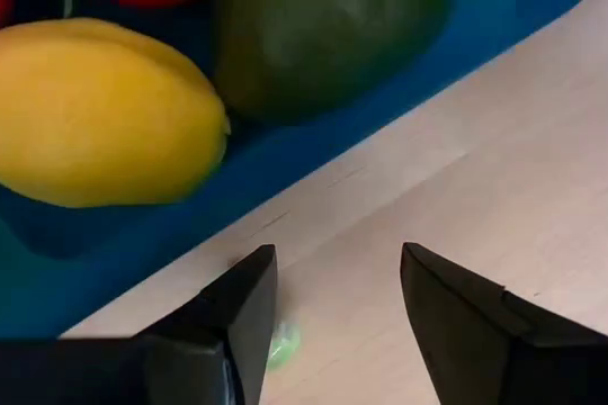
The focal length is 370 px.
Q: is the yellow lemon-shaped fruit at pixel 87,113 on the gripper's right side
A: nope
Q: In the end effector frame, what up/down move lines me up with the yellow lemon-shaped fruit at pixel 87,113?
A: up by 5 cm
